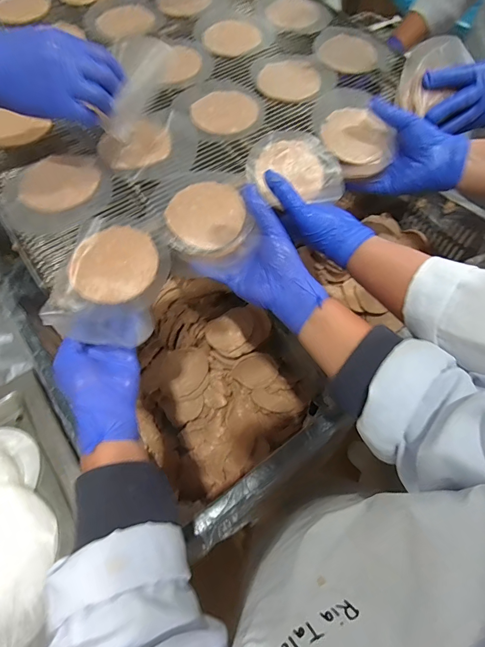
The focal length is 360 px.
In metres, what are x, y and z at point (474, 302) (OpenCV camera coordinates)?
(0.198, -0.018, 0.302)

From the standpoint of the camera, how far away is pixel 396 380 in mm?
310

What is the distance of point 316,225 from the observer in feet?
1.28

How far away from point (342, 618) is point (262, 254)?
29.7 centimetres

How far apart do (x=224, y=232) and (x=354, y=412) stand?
23.3 cm

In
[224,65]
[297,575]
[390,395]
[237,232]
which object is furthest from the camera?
[224,65]

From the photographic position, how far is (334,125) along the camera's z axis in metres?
0.46

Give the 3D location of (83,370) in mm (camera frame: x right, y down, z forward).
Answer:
(-153, 45, 340)

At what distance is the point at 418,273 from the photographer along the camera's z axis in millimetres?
336

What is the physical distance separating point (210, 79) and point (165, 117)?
0.11 metres

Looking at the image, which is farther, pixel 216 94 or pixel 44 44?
pixel 216 94

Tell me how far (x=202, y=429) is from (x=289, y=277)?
0.38 meters

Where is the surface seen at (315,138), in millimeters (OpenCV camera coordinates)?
(90, -228, 437)

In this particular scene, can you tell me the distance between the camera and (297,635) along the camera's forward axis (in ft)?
0.66

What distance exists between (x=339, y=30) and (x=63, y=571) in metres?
0.76

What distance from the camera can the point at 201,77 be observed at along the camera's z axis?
51.4 cm

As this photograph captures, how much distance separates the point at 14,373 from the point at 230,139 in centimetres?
64.1

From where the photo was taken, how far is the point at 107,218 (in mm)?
387

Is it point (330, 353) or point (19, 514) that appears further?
point (19, 514)

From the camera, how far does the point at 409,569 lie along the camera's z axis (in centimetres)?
19.7

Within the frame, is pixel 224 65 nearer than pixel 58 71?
No

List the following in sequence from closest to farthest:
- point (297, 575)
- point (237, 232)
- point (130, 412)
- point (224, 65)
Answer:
point (297, 575) → point (130, 412) → point (237, 232) → point (224, 65)

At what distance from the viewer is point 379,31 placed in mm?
1081
